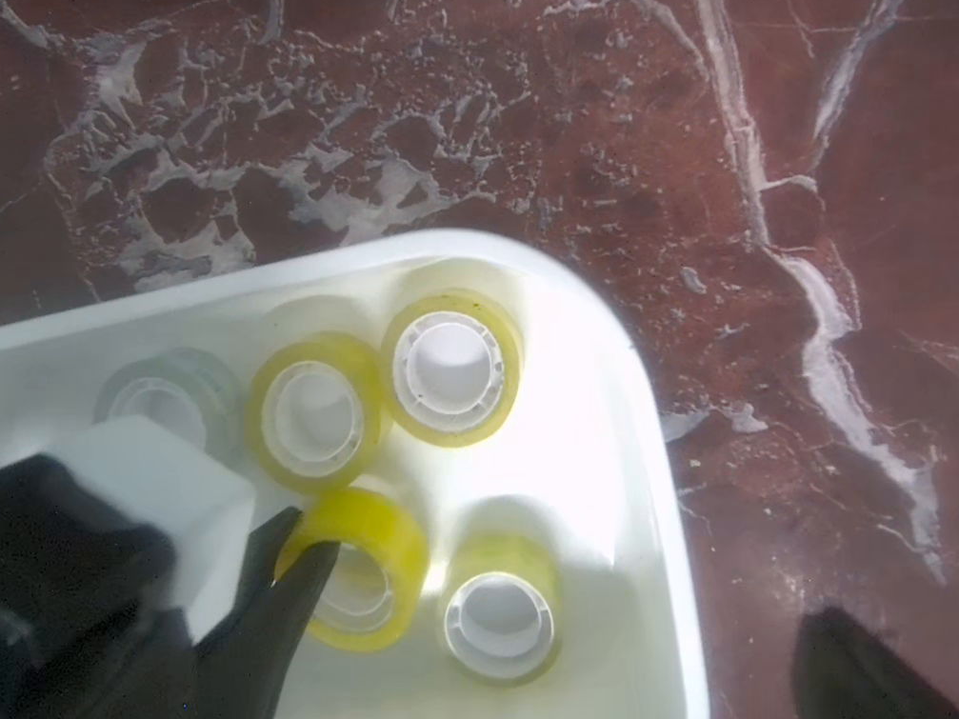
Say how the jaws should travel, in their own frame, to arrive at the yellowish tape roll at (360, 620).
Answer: 0.043 m to the left, 0.103 m down, 0.080 m forward.
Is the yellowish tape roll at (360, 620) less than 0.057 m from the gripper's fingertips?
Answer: No.
